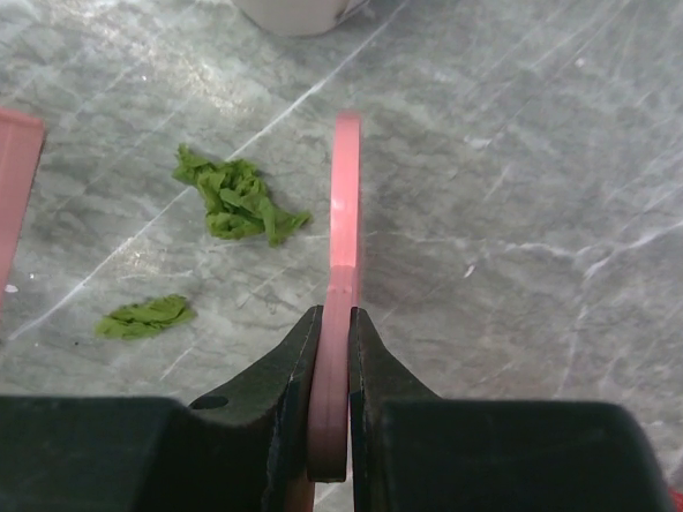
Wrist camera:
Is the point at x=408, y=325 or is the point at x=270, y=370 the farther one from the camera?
the point at x=408, y=325
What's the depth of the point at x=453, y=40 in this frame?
around 28.2 centimetres
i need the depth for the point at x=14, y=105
around 26.7 centimetres
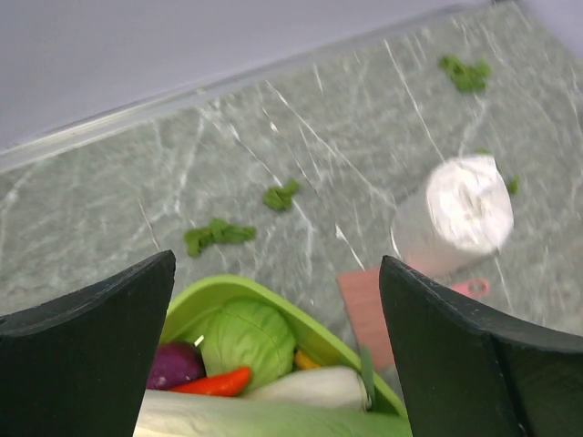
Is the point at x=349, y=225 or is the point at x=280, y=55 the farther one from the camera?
the point at x=280, y=55
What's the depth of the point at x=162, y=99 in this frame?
around 54.9 centimetres
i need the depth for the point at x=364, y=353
around 33.1 centimetres
